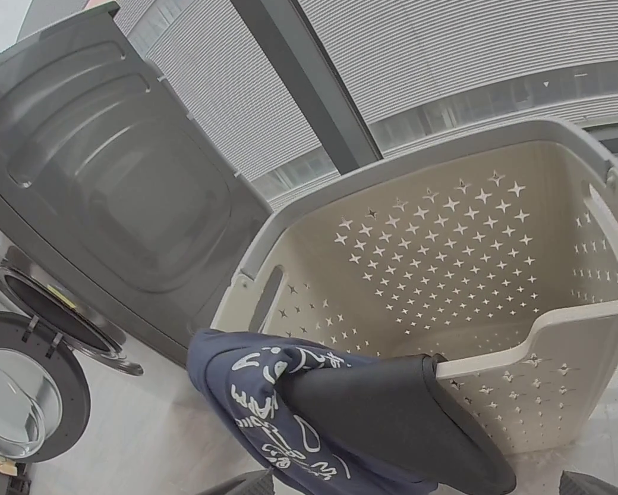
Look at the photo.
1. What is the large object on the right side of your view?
It is a beige plastic laundry basket with a grey rim.
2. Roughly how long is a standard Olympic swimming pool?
An Olympic swimming pool is 50 metres long.
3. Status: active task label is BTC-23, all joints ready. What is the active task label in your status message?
BTC-23
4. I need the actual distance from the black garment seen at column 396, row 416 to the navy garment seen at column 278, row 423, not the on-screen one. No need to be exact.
About 86 mm.
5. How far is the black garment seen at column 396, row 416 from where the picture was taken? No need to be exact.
About 188 mm.
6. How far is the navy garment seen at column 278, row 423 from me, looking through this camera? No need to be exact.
It's 203 mm away.
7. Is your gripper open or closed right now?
Open.
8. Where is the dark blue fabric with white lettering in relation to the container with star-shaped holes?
It is draped over the edge of the container.
